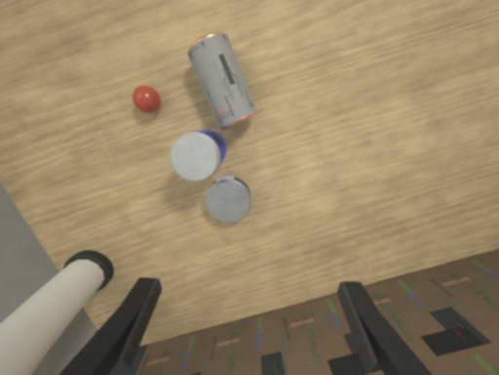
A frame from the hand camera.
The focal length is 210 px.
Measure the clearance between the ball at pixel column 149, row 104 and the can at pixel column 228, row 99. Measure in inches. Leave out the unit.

3

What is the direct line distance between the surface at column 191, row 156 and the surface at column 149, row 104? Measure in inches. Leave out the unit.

5

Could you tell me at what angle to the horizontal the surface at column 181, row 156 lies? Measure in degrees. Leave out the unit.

0

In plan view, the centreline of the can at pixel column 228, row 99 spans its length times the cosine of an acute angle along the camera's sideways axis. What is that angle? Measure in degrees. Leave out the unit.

67

